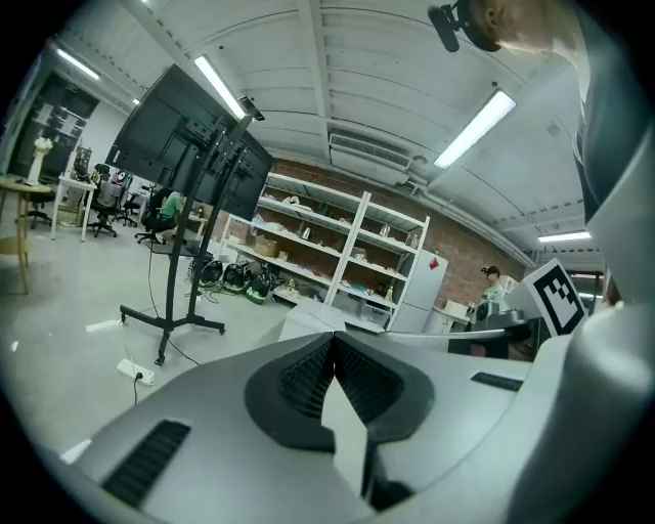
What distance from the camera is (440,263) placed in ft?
7.061

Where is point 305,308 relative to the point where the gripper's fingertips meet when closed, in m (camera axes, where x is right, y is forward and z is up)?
(-0.257, 1.383, -0.447)

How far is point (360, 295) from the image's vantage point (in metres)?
2.132

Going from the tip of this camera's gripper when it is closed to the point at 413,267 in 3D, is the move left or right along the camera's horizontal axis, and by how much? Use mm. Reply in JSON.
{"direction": "right", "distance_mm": 1224}

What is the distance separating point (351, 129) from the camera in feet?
6.639

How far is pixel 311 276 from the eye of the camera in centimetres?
219.9

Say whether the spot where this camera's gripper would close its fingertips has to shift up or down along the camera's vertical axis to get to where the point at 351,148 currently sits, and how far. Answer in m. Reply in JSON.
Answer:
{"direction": "up", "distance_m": 1.765}

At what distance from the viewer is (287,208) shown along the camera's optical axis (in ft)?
7.388

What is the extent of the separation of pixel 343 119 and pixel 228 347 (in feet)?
10.142

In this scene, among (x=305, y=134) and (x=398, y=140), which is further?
(x=305, y=134)

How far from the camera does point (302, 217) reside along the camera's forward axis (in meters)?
2.801

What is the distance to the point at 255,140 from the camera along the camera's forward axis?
3.631ft

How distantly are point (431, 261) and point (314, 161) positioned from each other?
281.2 centimetres

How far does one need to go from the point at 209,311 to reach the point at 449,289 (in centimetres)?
401.7

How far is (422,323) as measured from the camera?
7.089 feet

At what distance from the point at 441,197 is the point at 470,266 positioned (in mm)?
1658

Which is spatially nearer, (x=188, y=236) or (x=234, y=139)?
(x=234, y=139)

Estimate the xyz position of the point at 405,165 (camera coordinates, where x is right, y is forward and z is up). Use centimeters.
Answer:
(115.2, 203.0, 143.1)

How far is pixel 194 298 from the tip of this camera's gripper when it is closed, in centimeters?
135.4

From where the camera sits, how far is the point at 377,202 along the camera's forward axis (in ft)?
9.327

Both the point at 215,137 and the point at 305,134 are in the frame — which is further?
the point at 305,134

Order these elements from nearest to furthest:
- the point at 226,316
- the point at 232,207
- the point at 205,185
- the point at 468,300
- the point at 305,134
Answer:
the point at 205,185
the point at 232,207
the point at 226,316
the point at 305,134
the point at 468,300

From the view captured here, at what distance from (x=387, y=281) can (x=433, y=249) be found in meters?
1.191

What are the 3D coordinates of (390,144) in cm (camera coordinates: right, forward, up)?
(95.7, 206.1, 182.1)

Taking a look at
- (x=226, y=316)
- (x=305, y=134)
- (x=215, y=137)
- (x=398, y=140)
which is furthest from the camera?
(x=305, y=134)

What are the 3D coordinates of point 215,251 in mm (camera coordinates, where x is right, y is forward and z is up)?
(-2359, 2754, 149)

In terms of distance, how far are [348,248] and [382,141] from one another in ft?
5.973
